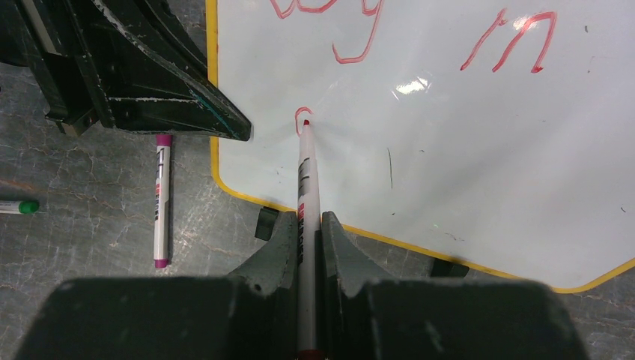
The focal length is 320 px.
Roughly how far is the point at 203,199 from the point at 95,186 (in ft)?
0.299

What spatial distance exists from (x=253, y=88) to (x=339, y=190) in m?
0.090

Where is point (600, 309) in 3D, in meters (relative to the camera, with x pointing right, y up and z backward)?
(0.251, -0.112, -0.283)

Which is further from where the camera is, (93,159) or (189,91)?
(93,159)

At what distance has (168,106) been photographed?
19.5 centimetres

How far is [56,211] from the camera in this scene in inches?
10.54

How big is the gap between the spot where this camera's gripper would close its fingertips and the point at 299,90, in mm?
76

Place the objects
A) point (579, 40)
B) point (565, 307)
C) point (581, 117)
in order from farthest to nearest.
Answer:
point (581, 117) → point (579, 40) → point (565, 307)

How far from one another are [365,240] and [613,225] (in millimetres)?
163

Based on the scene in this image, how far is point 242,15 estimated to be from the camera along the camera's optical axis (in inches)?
6.27

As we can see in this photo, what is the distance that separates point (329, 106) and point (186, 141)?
0.148m

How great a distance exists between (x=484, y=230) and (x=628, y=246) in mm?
86

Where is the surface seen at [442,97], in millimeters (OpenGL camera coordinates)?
(65, 44, -167)

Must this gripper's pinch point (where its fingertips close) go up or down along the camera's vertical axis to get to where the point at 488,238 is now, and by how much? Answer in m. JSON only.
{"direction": "down", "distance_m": 0.023}

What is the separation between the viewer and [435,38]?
148mm

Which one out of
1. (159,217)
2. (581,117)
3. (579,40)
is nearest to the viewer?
(579,40)

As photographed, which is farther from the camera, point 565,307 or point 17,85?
point 17,85

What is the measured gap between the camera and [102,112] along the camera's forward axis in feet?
0.617

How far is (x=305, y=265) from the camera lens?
0.353ft

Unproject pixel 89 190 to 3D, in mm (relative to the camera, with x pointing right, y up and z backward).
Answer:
(-191, -8, -269)

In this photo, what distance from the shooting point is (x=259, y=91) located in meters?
0.187

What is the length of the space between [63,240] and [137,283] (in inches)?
11.98

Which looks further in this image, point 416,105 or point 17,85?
point 17,85

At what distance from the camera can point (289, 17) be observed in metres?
0.155

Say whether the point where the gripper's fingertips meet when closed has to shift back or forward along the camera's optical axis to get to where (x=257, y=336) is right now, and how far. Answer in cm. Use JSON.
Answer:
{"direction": "back", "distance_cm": 9.8}

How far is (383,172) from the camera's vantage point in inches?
8.23

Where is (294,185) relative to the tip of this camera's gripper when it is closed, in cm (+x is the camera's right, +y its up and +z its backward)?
(-1.4, 1.4, -8.5)
